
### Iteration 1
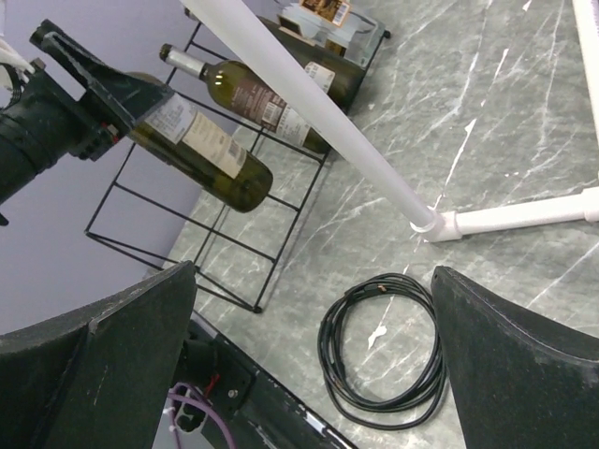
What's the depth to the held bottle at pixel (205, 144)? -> 0.480 metres.
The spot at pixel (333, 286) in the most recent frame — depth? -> 0.561 metres.

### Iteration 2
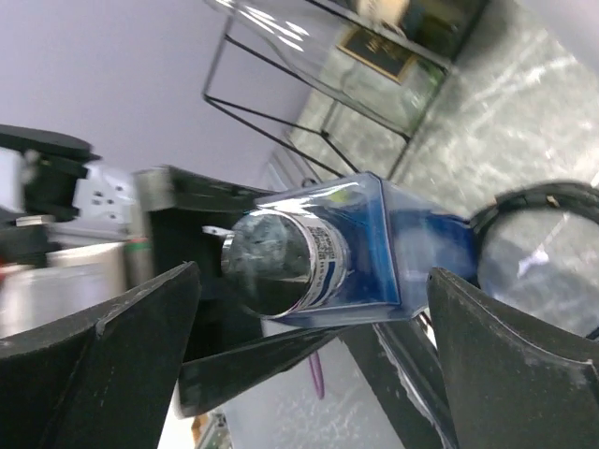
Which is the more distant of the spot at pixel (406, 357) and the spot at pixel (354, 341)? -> The spot at pixel (354, 341).
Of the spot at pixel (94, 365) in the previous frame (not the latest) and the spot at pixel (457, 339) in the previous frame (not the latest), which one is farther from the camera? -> The spot at pixel (457, 339) in the previous frame (not the latest).
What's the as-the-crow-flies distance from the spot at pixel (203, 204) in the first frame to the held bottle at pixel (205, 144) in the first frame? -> 0.374 metres.
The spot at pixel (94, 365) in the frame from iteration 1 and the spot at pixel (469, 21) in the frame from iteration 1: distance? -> 0.669 metres.
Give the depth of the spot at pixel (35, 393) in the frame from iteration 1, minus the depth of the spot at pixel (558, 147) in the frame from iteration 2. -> -0.273 metres.
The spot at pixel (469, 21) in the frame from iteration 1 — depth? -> 0.586 metres.
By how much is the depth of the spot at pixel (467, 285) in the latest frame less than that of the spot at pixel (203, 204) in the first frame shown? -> 0.725 metres.
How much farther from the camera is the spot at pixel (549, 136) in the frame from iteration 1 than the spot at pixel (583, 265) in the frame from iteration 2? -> 0.136 metres.
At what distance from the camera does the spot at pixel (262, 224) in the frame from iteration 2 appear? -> 0.164 metres.
